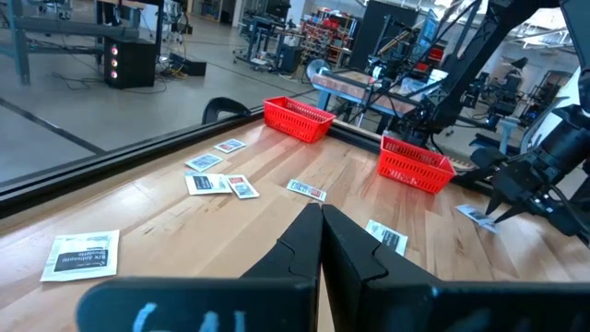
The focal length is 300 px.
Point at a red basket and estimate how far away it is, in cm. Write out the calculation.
Location: (410, 164)
Edge pixels: (380, 154), (450, 178)
Span in pixels = √((450 − 380)² + (178 − 154)²) = 74 px
Real span ≈ 13.8 cm
Depth = focal length × real span / span in pixels = 300 × 13.8 / 74 = 55.9 cm
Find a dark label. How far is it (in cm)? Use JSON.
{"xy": [83, 259], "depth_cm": 25.6}
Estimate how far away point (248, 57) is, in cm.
413.4
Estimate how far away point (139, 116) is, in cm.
234.5
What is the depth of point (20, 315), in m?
0.205
